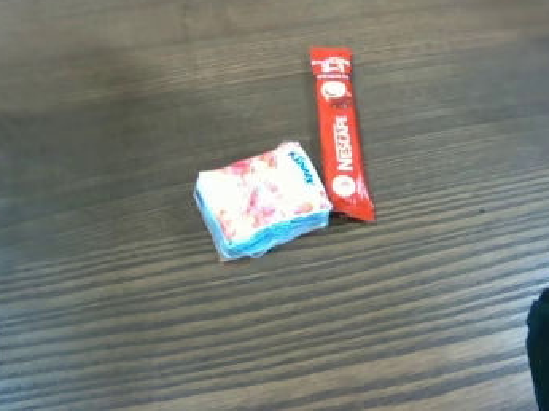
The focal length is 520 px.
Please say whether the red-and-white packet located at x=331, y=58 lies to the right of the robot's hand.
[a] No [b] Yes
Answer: b
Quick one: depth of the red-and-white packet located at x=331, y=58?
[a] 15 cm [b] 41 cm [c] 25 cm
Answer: b
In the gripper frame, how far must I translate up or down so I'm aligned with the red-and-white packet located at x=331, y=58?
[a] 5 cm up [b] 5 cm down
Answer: b
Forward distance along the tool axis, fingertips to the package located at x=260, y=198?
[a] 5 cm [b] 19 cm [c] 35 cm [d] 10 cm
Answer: b
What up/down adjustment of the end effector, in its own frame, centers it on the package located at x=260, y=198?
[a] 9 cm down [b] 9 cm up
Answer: a
